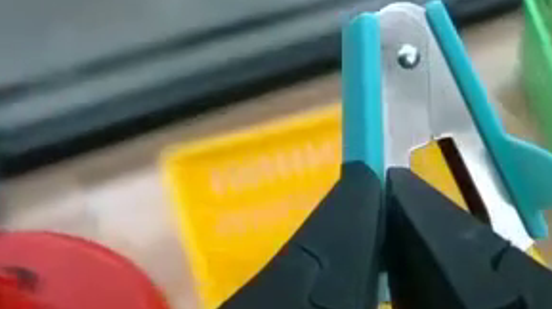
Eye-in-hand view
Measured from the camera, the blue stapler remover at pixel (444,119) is 123 millimetres away.
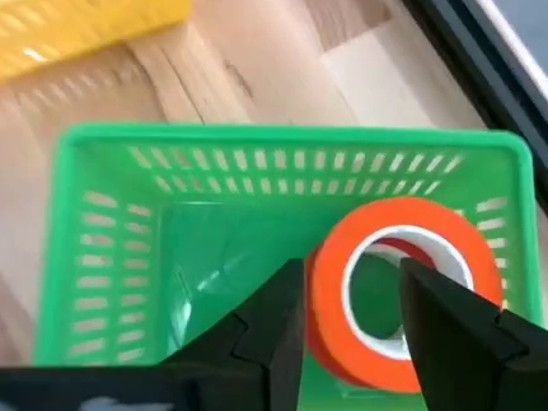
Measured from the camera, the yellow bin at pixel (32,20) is 166 millimetres away.
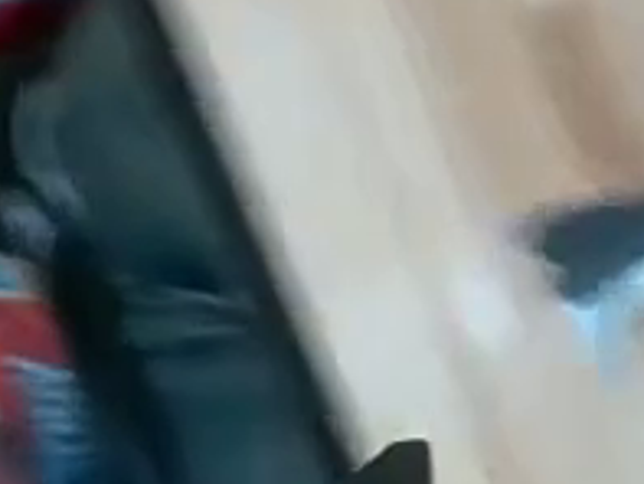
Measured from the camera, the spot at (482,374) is 196 millimetres away.
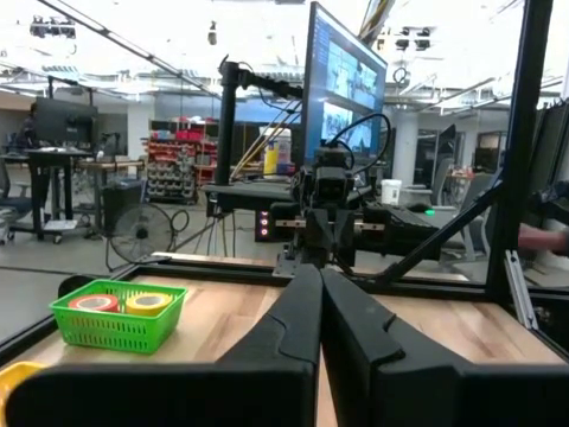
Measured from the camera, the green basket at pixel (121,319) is 427 millimetres away.
